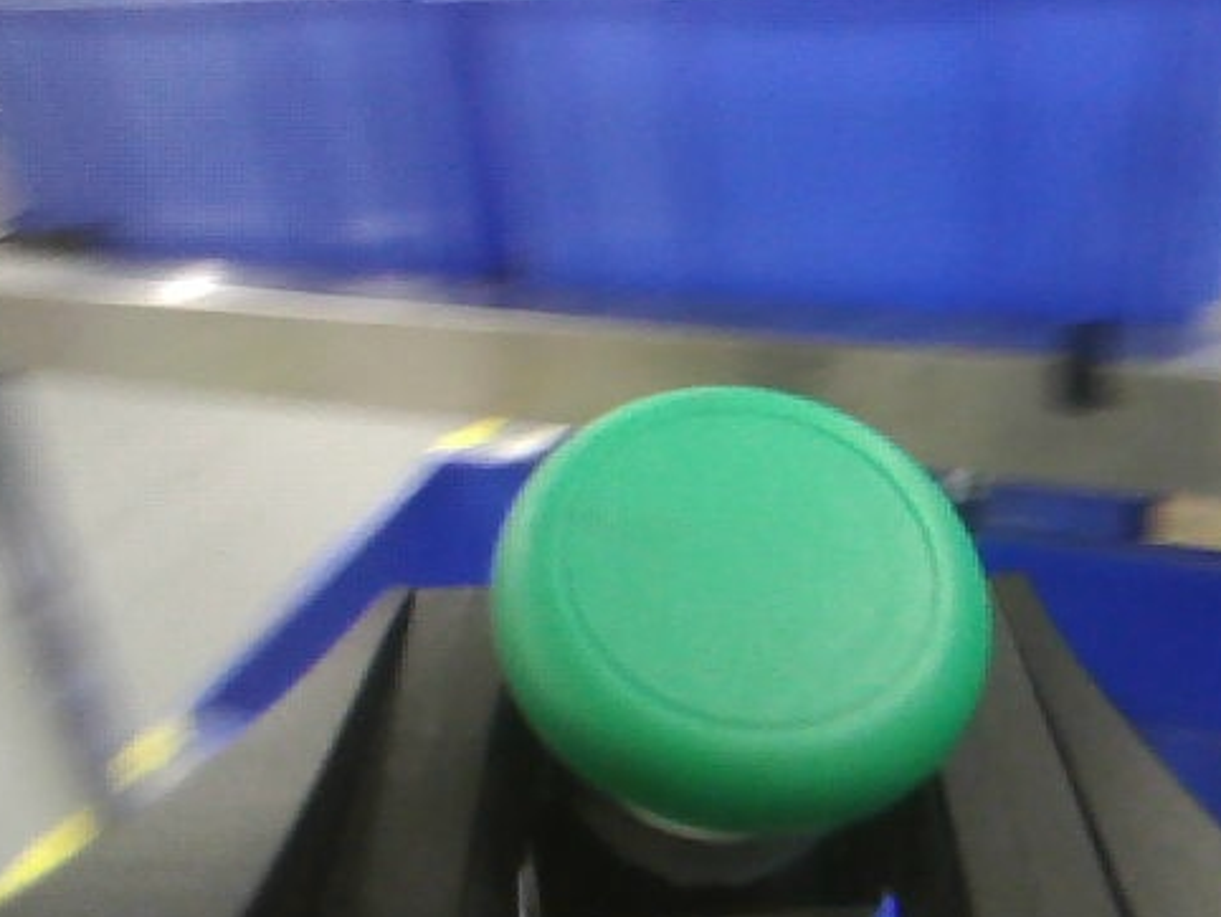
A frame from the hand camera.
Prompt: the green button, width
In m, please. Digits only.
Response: 0.036

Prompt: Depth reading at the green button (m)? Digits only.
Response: 0.090

